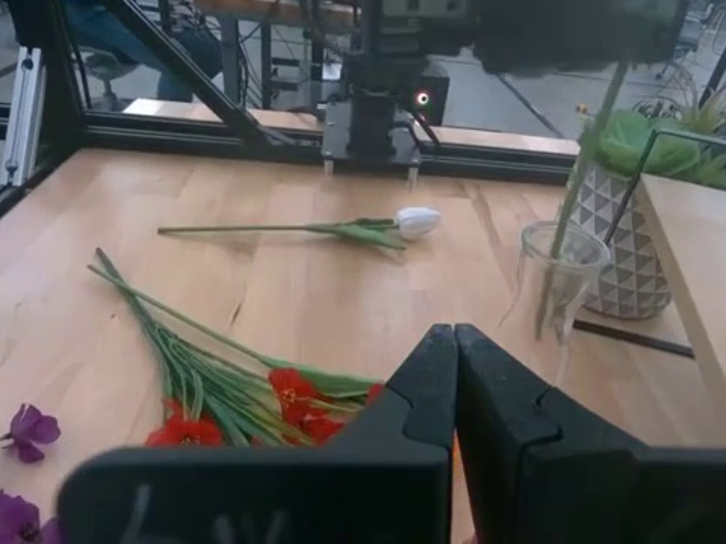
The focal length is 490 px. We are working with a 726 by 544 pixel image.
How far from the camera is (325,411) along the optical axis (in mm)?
297

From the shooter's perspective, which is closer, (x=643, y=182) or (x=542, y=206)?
(x=643, y=182)

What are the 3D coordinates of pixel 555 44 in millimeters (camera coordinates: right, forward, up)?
(87, 212, 103)

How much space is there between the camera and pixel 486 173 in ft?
2.10

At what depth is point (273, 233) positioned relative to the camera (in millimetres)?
492

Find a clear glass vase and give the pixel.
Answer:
(560, 280)

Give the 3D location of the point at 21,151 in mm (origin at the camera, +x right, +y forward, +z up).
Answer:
(-346, 526, 123)

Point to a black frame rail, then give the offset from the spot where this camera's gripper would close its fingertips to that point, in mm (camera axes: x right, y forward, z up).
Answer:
[53, 91], offset (-355, 450, 215)

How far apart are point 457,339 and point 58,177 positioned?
0.58m

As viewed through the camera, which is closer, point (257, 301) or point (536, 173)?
point (257, 301)

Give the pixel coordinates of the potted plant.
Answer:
(613, 257)

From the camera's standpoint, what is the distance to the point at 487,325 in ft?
1.33

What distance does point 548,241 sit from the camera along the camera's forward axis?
256 mm

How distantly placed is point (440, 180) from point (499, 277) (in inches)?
7.96

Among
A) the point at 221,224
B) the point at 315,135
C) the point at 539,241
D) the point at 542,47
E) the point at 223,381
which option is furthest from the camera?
the point at 315,135

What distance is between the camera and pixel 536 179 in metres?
0.65

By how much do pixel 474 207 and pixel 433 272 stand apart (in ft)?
0.50

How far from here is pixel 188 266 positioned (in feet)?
1.44

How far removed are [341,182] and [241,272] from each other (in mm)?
206

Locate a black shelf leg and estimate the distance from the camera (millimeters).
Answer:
(628, 198), 347 millimeters

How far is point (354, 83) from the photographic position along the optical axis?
58.1 cm
